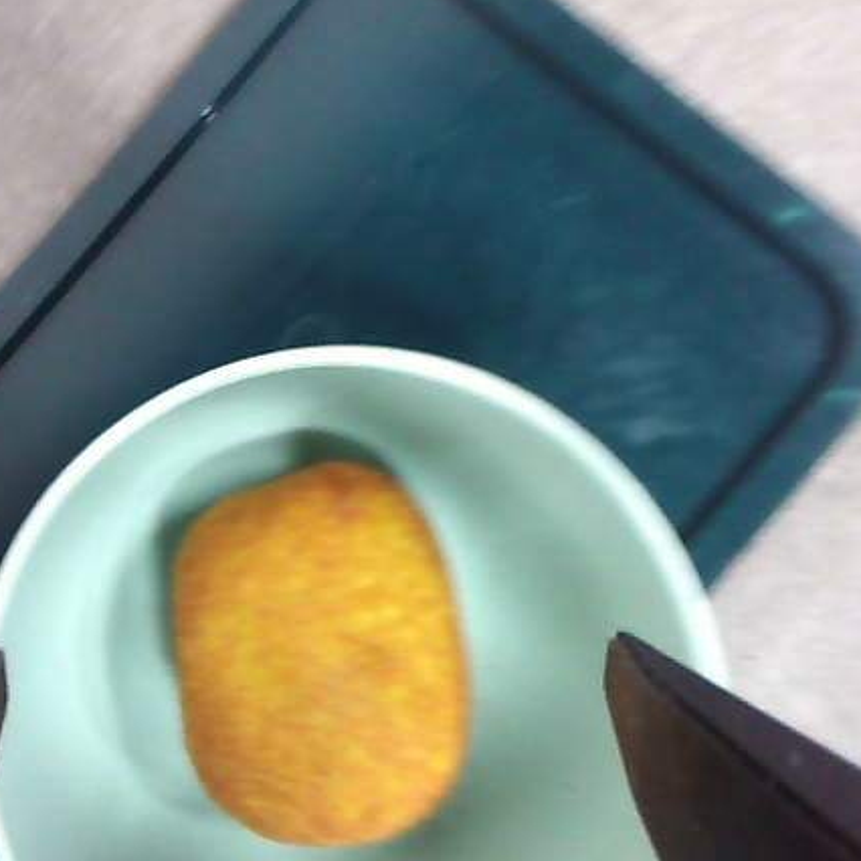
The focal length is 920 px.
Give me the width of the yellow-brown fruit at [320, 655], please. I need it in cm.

Maybe 5.3 cm.

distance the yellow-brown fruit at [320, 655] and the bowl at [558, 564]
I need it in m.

That's roughly 0.049 m.

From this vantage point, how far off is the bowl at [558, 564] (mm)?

The camera is 173 mm from the bowl at [558, 564].

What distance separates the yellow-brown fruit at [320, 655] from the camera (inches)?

Depth: 6.3 in.

